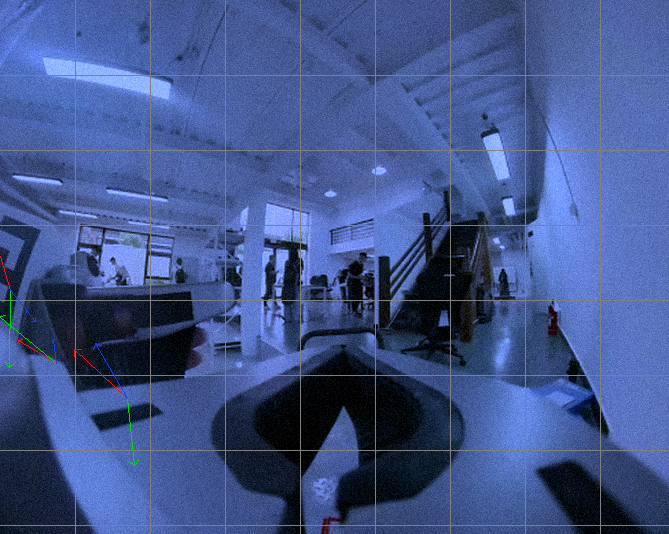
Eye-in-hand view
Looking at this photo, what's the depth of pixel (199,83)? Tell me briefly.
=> Close to 1.35 m.
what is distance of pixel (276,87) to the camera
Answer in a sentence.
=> The camera is 1.49 m from pixel (276,87).
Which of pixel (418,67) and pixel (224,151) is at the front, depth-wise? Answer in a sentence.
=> Pixel (418,67) is nearer the lens.
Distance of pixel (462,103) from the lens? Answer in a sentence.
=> Its depth is about 1.50 m.
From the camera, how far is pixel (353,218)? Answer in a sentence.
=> It's roughly 3.78 m from the lens.
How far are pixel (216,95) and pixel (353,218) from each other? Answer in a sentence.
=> The distance is about 2.85 m.
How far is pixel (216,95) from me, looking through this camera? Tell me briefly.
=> Looks like 1.52 m.
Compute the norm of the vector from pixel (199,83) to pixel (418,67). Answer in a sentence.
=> It's about 1.98 m.
